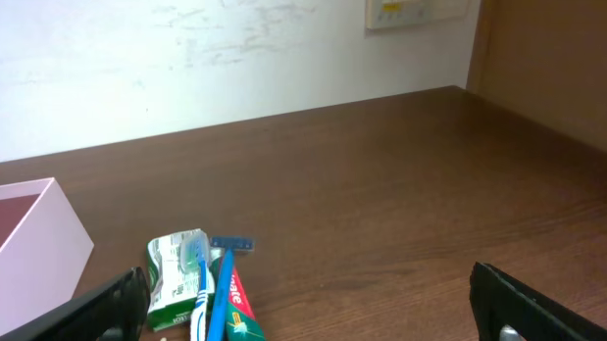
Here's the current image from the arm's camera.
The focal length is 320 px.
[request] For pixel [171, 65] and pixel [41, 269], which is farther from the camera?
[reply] Pixel [171, 65].
